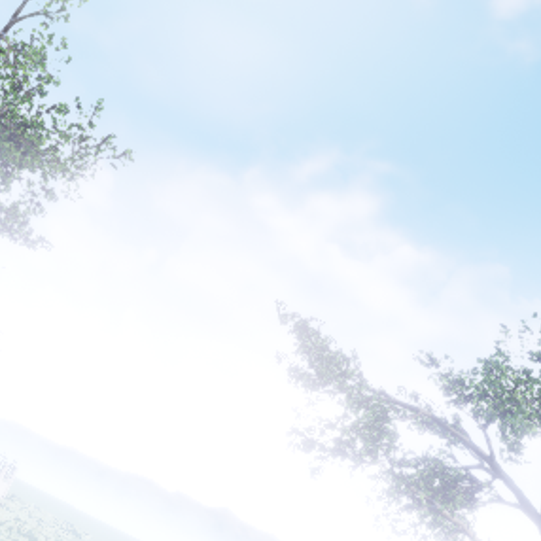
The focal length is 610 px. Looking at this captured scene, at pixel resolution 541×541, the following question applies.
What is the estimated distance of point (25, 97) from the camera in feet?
109

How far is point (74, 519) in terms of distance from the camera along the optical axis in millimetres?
69261

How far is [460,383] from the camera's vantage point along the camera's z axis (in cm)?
1920

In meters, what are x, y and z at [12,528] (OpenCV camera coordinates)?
(-15.94, 14.90, 39.19)

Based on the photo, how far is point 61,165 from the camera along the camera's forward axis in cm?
3850

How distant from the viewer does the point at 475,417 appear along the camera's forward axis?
63.3ft

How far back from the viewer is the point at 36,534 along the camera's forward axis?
4230cm

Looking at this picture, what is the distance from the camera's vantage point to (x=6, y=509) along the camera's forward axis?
4728cm

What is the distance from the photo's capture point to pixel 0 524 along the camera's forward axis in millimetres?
38895

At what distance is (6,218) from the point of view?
1862 inches
